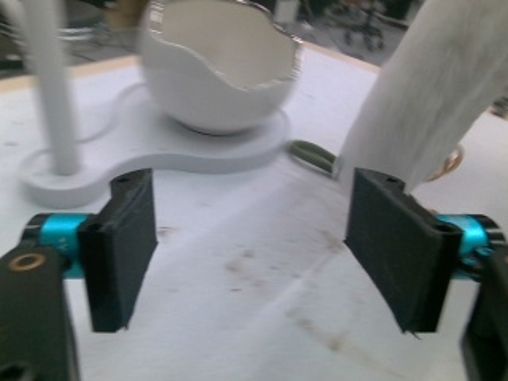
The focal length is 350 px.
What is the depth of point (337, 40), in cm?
347.4
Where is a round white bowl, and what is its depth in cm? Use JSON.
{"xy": [221, 59], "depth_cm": 33.0}
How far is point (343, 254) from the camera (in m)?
0.227
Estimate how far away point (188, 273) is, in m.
0.198
